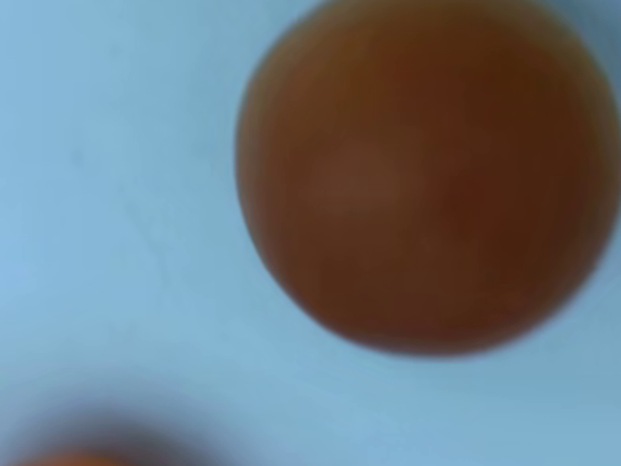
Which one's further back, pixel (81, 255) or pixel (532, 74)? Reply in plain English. Pixel (81, 255) is more distant.
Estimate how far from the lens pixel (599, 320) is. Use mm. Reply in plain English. The depth is 203 mm.
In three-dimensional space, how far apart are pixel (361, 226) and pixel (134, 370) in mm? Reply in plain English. Somewhere around 85 mm.
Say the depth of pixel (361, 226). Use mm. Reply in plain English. 157 mm, roughly.
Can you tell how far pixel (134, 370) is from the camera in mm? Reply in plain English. Depth: 215 mm.
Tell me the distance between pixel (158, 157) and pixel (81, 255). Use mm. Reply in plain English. Close to 30 mm.
